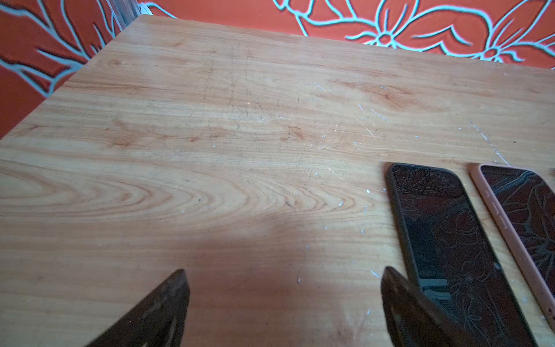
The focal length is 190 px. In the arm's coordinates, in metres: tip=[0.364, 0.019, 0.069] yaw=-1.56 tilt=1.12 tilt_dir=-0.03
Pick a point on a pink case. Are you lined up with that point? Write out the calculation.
Pink case: at (495, 210)
Where the gripper would land if it went straight down: (273, 294)
Gap right in the image ≈ 0.213 m
Gap up in the image ≈ 0.064 m
Image right, in the arm's axes = (cos(yaw), sin(yaw)) = (cos(-1.56), sin(-1.56)) = (0.011, -1.000)
Image up, in the arm's axes = (-sin(yaw), cos(yaw)) = (1.000, 0.011)
Move = gap right × image right + gap up × image up = 0.213 × (0.011, -1.000) + 0.064 × (1.000, 0.011) = (0.066, -0.212) m
Target = tip + move = (0.364, 0.019) + (0.066, -0.212) = (0.430, -0.193) m
Distance to move = √(0.066² + (-0.212)²) = 0.222 m
Lined up (within 0.02 m)? 0.222 ≥ 0.02, so no
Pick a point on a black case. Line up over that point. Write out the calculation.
Black case: at (399, 216)
Where the gripper would land if it went straight down: (273, 294)
Gap right in the image ≈ 0.111 m
Gap up in the image ≈ 0.056 m
Image right, in the arm's axes = (cos(yaw), sin(yaw)) = (cos(-1.56), sin(-1.56)) = (0.011, -1.000)
Image up, in the arm's axes = (-sin(yaw), cos(yaw)) = (1.000, 0.011)
Move = gap right × image right + gap up × image up = 0.111 × (0.011, -1.000) + 0.056 × (1.000, 0.011) = (0.057, -0.110) m
Target = tip + move = (0.364, 0.019) + (0.057, -0.110) = (0.421, -0.091) m
Distance to move = √(0.057² + (-0.110)²) = 0.124 m
Lined up before moving (within 0.02 m)? 0.124 ≥ 0.02, so no
